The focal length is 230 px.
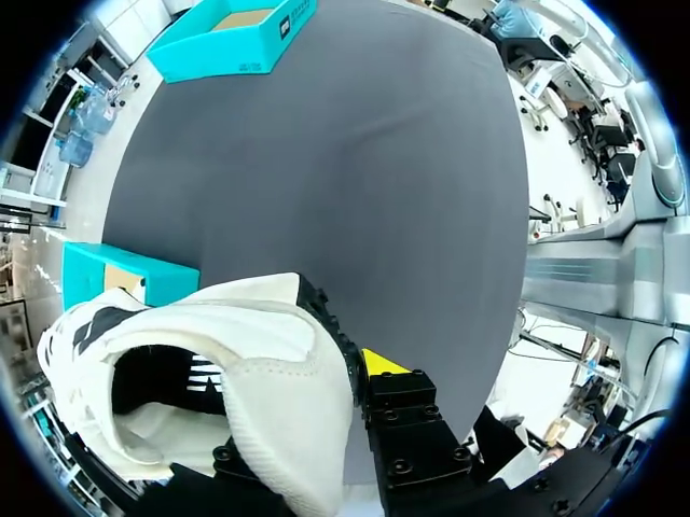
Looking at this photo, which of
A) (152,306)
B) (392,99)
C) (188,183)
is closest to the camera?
(152,306)

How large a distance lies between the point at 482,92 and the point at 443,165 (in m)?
0.33

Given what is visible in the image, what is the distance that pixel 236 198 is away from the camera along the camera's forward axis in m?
0.34

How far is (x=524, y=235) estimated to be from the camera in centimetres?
40.8

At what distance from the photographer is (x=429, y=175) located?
14.76 inches

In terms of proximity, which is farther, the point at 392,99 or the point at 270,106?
the point at 392,99

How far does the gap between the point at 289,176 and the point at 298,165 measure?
2.4 cm

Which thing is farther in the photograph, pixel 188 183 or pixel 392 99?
pixel 392 99

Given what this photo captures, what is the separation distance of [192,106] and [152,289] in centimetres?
39.4

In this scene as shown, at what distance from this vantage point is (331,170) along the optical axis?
0.35 m

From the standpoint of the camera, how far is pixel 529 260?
62.6 cm

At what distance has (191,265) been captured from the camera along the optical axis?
0.33m

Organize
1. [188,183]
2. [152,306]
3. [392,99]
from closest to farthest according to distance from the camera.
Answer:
[152,306] < [188,183] < [392,99]

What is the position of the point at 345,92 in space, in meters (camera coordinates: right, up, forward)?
(0.005, 0.338, 0.354)

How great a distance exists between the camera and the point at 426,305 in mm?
379

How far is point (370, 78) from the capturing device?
1.178 feet

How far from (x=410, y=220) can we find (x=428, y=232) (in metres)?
0.04

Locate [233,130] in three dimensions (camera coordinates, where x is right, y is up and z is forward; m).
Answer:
(-0.202, 0.245, 0.331)

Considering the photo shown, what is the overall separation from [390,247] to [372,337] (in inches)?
6.09

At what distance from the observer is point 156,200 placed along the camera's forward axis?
31.6cm

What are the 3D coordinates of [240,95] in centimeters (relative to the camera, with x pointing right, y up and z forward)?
(-20.5, 33.9, 32.9)

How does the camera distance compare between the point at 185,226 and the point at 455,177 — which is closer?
the point at 185,226

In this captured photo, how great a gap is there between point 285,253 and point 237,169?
0.560 ft
